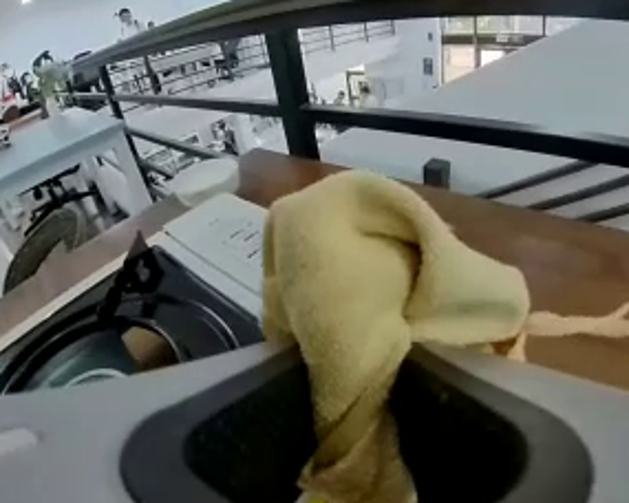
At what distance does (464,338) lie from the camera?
0.317 feet

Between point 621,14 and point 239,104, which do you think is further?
point 239,104

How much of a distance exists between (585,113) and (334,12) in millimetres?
1617

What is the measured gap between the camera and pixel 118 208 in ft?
7.095

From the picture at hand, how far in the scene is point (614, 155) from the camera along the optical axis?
11.51 inches

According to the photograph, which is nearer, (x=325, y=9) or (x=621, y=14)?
(x=621, y=14)

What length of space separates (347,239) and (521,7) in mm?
379

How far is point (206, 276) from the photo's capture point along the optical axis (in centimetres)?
23.6

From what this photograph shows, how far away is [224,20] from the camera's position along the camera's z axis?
58.1 cm

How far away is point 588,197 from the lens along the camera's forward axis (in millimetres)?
1477

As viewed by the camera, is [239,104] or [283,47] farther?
[239,104]

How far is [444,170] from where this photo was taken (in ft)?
6.629

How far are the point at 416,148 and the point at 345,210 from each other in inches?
89.69

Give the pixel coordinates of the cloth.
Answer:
[363, 276]

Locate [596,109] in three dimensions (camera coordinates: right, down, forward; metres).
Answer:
(1.408, -0.654, 1.199)

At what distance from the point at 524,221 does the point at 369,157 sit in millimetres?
2229

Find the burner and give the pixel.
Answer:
(115, 349)

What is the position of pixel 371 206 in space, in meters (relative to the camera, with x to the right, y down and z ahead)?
(0.015, -0.012, 0.086)

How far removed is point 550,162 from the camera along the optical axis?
153.8cm
